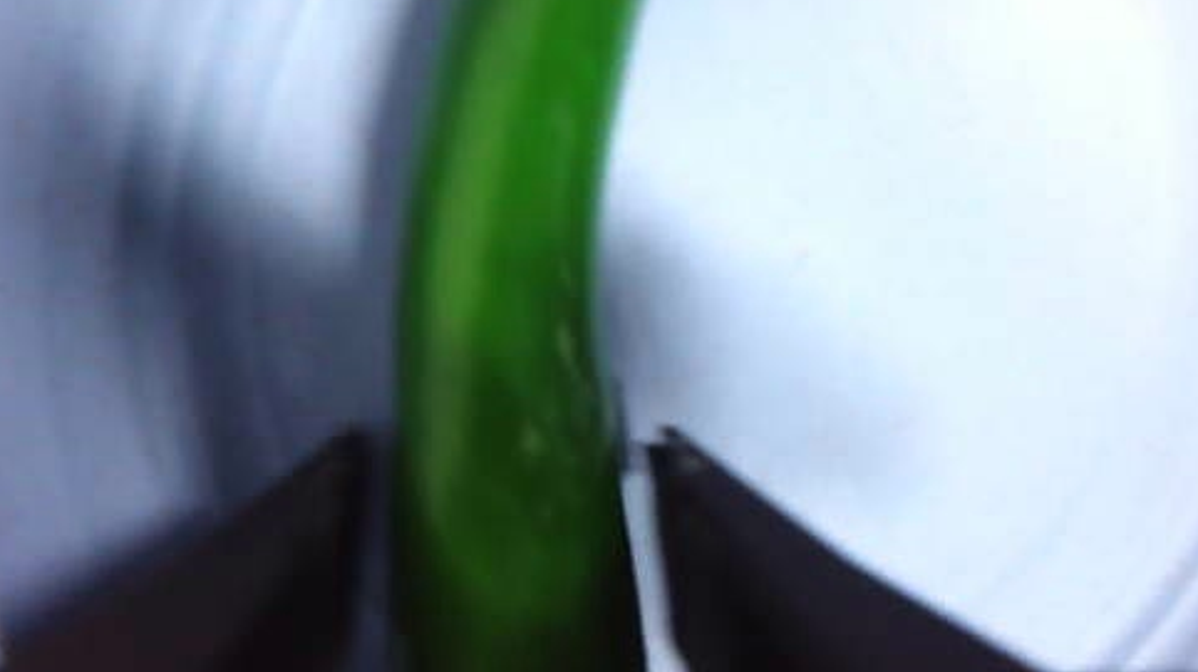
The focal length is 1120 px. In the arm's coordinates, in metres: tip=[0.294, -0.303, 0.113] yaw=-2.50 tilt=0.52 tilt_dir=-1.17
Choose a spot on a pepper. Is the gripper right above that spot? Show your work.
Pepper: pixel (517, 365)
Where the gripper would land: (509, 467)
Error right in the image ≈ -0.001 m
Error up in the image ≈ 0.012 m
Image right, in the arm's axes = (cos(yaw), sin(yaw)) = (cos(-2.50), sin(-2.50)) = (-0.801, -0.598)
Image up, in the arm's axes = (-sin(yaw), cos(yaw)) = (0.598, -0.801)
Move = error right × image right + error up × image up = -0.001 × (-0.801, -0.598) + 0.012 × (0.598, -0.801) = (0.008, -0.009) m
Goal = tip + move = (0.294, -0.303) + (0.008, -0.009) = (0.302, -0.312) m
Distance to move = √(0.008² + (-0.009)²) = 0.012 m
Lined up (within 0.02 m)? 0.012 < 0.02, so yes
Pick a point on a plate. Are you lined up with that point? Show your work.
Plate: pixel (941, 264)
Where the gripper would land: (509, 467)
Error right in the image ≈ 0.079 m
Error up in the image ≈ 0.031 m
Image right, in the arm's axes = (cos(yaw), sin(yaw)) = (cos(-2.50), sin(-2.50)) = (-0.801, -0.598)
Image up, in the arm's axes = (-sin(yaw), cos(yaw)) = (0.598, -0.801)
Move = error right × image right + error up × image up = 0.079 × (-0.801, -0.598) + 0.031 × (0.598, -0.801) = (-0.045, -0.072) m
Goal = tip + move = (0.294, -0.303) + (-0.045, -0.072) = (0.249, -0.375) m
Distance to move = √((-0.045)² + (-0.072)²) = 0.085 m
Lined up (within 0.02 m)? 0.085 ≥ 0.02, so no
